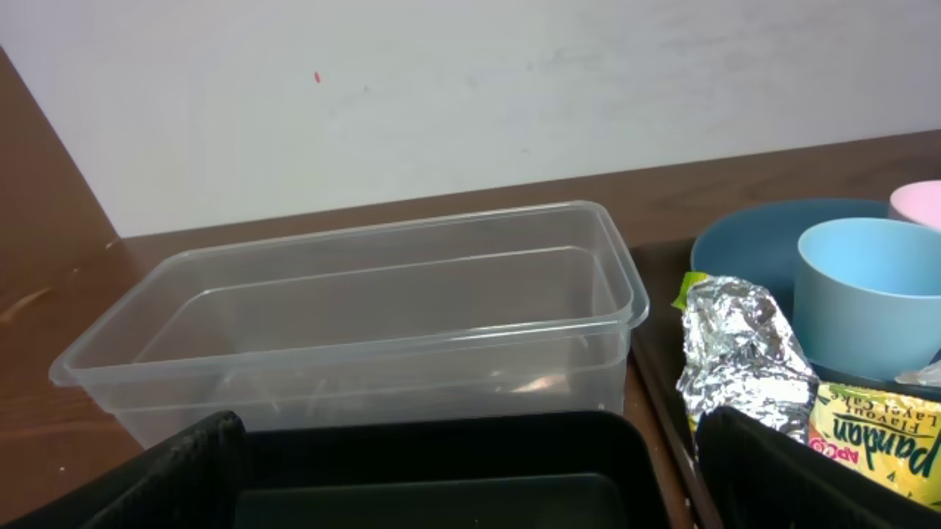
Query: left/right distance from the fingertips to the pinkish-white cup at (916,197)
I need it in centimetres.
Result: 26.2 right
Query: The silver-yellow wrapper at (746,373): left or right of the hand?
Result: right
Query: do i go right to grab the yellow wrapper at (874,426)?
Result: Yep.
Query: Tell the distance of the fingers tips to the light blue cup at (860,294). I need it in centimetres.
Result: 22.6
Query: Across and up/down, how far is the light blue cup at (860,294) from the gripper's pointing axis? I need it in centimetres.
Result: 18.4 right / 3.9 down
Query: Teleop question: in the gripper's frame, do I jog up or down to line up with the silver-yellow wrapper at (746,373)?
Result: down
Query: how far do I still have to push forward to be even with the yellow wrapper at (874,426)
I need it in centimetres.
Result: 9.6
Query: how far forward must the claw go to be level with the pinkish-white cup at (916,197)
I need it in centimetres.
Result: 19.9
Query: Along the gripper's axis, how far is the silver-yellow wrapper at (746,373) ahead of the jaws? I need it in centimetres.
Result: 12.5
